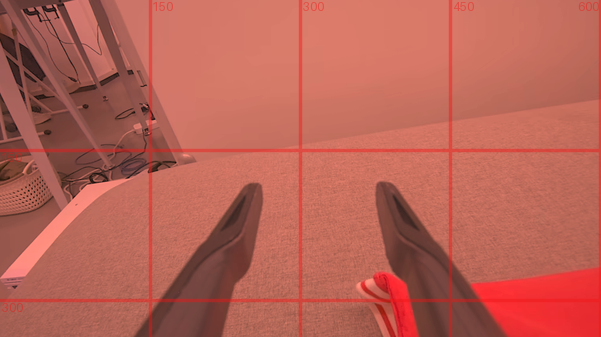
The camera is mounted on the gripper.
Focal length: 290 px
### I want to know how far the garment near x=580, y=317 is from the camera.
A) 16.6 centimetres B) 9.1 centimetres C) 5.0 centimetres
A

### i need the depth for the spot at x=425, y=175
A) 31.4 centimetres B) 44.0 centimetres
A

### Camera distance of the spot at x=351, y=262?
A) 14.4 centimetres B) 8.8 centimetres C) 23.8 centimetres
C

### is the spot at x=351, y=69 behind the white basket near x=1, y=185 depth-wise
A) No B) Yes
A

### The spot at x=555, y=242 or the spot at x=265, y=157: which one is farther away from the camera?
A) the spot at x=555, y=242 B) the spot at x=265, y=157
B

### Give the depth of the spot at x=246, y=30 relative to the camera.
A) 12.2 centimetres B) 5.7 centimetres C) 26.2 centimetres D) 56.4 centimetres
D

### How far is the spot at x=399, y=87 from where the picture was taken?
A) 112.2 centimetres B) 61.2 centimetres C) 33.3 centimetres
B

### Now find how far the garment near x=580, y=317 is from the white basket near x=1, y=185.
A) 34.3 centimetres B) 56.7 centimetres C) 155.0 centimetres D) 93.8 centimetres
C

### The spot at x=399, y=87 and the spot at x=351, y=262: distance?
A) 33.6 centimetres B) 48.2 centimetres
B

